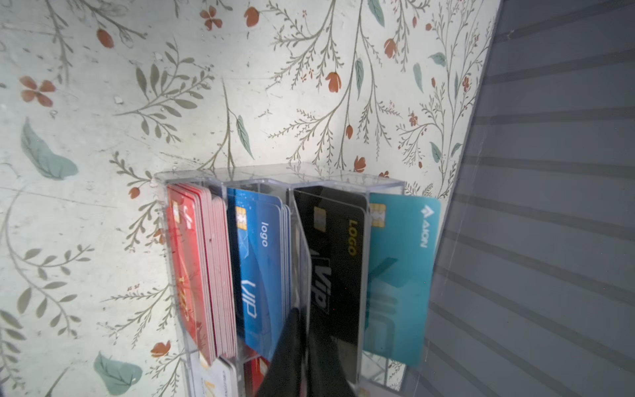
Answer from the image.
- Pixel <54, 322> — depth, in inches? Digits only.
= 4.9
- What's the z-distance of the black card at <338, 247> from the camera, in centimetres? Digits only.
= 10.4
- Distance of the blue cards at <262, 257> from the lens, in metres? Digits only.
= 0.111
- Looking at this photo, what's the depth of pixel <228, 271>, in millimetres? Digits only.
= 112
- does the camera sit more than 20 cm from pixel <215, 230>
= nope
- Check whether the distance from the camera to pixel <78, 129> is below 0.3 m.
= yep
